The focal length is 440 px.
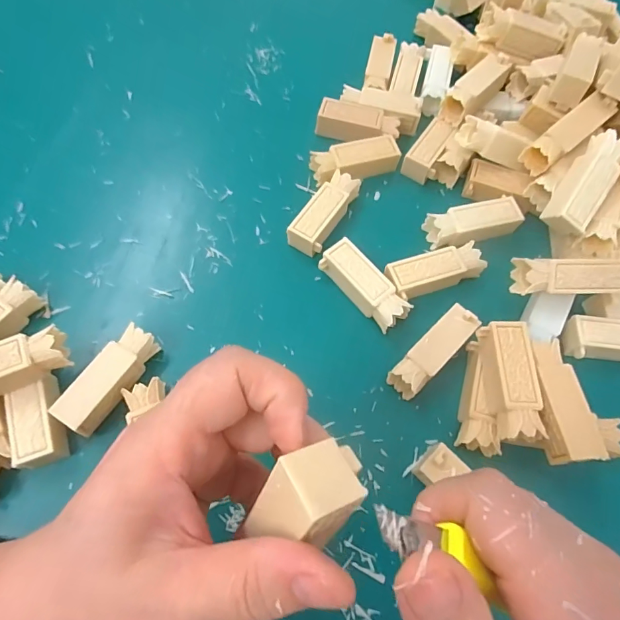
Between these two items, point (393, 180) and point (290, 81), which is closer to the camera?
point (393, 180)

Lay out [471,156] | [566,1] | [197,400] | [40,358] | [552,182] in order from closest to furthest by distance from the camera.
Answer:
1. [197,400]
2. [40,358]
3. [552,182]
4. [471,156]
5. [566,1]

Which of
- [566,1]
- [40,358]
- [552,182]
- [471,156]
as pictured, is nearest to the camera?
[40,358]

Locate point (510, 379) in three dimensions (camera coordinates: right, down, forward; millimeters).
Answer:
(103, 36, 225)

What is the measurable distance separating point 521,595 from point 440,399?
0.144m

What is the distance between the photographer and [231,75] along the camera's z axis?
1.168 feet

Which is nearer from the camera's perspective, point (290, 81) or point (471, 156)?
point (471, 156)

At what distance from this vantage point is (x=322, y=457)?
0.126 m

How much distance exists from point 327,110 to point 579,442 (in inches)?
10.46

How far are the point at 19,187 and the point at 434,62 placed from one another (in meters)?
0.325

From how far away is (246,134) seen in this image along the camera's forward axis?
0.330 meters

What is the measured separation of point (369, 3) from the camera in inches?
15.99

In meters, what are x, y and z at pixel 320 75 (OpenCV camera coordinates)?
(0.009, -0.196, 0.365)

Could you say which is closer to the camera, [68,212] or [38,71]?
[68,212]

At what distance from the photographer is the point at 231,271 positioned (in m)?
0.284

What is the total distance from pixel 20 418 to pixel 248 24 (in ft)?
1.169

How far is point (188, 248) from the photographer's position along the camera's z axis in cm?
29.0

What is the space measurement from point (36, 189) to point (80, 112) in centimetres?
7.4

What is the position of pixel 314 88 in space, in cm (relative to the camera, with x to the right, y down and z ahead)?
(0.4, -18.3, 36.0)

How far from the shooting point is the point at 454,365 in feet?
0.879

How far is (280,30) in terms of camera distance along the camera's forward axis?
0.381 meters

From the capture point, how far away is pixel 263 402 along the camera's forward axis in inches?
5.22

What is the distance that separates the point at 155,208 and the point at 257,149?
0.088m
